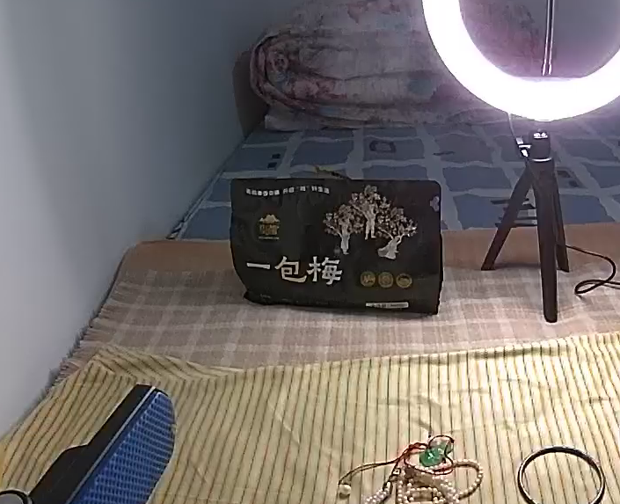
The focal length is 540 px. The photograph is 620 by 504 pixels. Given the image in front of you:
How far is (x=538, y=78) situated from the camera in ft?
1.614

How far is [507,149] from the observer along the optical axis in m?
1.113

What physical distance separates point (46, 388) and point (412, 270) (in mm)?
429

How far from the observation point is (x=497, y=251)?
0.647 meters

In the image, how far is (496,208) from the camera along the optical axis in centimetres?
86.1

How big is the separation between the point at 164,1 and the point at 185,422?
0.702m

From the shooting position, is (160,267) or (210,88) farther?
(210,88)

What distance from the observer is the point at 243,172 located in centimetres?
112.1

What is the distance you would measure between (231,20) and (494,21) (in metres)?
0.628

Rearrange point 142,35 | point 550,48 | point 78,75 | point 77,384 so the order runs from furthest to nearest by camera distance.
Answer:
1. point 142,35
2. point 78,75
3. point 77,384
4. point 550,48

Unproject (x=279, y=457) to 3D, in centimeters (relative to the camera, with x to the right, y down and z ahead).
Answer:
(-3.0, 17.3, 43.5)

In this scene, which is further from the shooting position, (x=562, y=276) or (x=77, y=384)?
(x=562, y=276)

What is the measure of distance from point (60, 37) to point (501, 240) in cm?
59.2

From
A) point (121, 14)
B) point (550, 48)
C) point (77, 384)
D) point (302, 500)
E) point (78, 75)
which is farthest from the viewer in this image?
point (121, 14)

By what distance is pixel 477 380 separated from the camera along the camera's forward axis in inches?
19.15

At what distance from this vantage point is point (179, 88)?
37.28 inches

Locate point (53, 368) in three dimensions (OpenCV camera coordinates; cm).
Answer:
(-29.5, 13.1, 55.8)

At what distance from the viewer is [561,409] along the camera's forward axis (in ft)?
1.436

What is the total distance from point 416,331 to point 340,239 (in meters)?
0.129

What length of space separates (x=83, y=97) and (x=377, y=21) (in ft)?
2.599

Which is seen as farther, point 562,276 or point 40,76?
point 562,276

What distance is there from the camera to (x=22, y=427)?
1.494 feet

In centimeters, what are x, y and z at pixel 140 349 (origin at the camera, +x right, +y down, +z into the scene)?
(-19.3, 10.9, 58.6)
